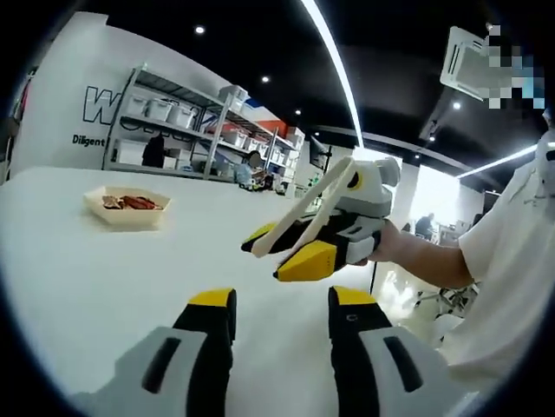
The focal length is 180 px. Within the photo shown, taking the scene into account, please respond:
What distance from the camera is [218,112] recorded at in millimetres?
2713

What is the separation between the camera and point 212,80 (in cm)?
245.6

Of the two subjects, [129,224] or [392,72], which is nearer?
[129,224]

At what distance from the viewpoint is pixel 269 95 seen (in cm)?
357.7

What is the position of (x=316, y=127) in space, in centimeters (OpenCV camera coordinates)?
(104.4, -240.8, 501.1)

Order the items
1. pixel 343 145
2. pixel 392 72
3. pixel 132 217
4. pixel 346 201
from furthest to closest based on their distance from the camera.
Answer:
pixel 343 145
pixel 392 72
pixel 132 217
pixel 346 201

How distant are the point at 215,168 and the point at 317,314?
2724 millimetres

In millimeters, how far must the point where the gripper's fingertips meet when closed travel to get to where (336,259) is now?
49

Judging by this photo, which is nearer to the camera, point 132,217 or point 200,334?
point 200,334

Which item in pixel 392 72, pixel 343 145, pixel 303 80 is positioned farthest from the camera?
pixel 343 145

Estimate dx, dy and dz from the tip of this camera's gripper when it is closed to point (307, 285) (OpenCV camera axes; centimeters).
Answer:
(4.0, 5.9, 12.0)

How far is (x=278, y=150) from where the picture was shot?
435.8cm

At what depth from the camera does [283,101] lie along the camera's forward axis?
3.89 metres

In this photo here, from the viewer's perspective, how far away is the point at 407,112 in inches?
106.47

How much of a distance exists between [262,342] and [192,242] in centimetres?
20.9

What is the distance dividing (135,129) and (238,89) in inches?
66.90

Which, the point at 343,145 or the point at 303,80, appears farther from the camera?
the point at 343,145

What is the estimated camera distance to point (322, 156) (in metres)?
2.24

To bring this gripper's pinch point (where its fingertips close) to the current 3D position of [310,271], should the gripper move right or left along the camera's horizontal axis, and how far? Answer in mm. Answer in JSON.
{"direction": "right", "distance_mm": 24}

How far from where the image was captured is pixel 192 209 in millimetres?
464

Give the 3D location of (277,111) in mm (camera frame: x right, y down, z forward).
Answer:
(-97, -2407, 4122)

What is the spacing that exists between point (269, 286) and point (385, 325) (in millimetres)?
176

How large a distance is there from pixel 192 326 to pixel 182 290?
11.7cm

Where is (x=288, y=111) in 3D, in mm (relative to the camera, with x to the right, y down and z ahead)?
(193, -2536, 4341)

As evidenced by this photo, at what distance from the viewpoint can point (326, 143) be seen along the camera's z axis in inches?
211.09

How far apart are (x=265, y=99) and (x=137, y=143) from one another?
3.00 meters

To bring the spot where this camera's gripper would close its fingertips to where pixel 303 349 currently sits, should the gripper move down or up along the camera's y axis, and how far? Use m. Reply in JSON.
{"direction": "down", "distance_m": 0.073}
